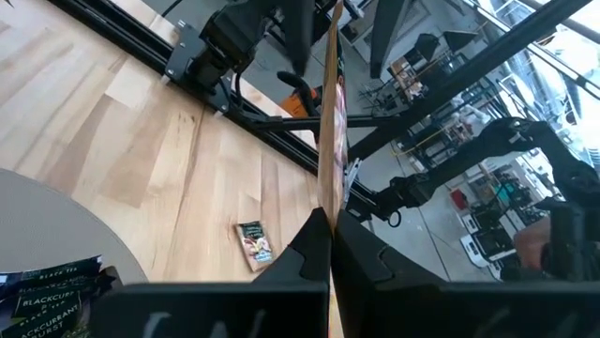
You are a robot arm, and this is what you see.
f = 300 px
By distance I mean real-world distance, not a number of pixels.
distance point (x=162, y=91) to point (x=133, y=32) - 11.5 centimeters
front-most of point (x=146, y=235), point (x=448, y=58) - point (x=146, y=235)
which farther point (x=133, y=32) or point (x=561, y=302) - point (x=133, y=32)
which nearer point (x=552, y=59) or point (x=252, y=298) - point (x=252, y=298)
